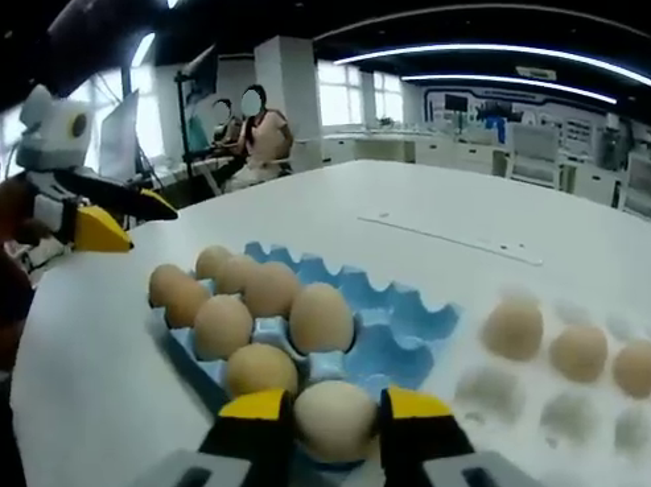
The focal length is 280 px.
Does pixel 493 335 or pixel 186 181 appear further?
pixel 186 181

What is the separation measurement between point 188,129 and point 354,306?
1.892 metres

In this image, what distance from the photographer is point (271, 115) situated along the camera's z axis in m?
2.020

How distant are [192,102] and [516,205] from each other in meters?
1.971

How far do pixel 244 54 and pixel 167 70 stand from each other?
1.463 meters

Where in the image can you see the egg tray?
(402, 329)

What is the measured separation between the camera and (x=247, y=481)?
0.145ft

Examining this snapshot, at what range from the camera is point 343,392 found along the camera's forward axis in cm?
10.3

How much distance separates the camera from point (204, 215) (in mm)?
585

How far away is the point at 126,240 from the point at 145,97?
15.523 feet

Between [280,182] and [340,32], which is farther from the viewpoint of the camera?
[340,32]

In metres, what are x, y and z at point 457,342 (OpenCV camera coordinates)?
(0.079, 0.059, 0.146)

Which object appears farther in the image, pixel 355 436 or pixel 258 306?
pixel 258 306

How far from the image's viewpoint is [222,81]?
4.047 m

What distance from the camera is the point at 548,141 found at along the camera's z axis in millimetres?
1597

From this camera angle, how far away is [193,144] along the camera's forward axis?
166.0cm

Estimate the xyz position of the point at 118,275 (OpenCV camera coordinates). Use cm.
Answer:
(-33.3, 4.4, 35.2)

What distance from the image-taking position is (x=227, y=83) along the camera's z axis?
4.126m
